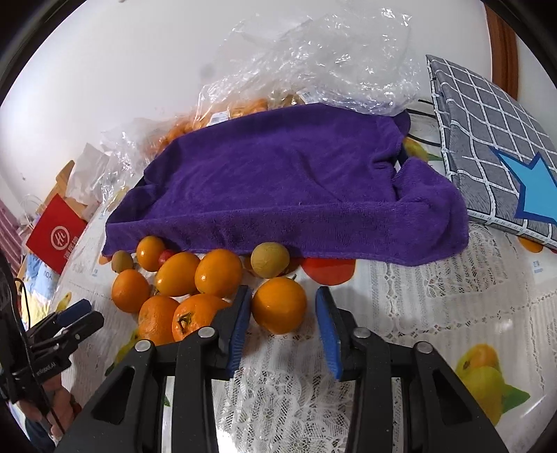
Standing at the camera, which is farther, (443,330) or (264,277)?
(264,277)

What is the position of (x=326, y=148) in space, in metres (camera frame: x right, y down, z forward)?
(0.049, -0.098, 0.221)

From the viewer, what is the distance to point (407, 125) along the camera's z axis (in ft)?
0.674

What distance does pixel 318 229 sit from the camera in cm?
13.2

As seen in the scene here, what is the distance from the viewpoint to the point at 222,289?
0.432 ft

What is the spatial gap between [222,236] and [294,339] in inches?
3.51

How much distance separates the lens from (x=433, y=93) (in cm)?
19.7

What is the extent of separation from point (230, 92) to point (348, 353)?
44.2cm

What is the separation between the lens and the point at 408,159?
0.440 ft

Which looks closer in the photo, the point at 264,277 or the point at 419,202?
the point at 419,202

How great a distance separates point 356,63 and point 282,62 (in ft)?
0.469

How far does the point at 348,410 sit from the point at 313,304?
7.0cm

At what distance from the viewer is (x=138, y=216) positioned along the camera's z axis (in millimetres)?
237

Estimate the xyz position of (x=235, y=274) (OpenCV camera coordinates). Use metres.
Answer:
(-0.031, 0.024, 0.138)

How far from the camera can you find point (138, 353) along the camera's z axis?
54 millimetres

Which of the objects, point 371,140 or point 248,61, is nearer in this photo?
point 371,140

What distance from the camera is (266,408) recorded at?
92mm

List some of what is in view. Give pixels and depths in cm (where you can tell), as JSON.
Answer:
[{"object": "towel", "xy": [289, 187], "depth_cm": 19.5}, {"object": "grey checked board", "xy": [494, 147]}, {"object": "round greenish fruit", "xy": [269, 260], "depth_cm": 13.7}, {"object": "orange", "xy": [278, 305], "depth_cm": 10.1}]
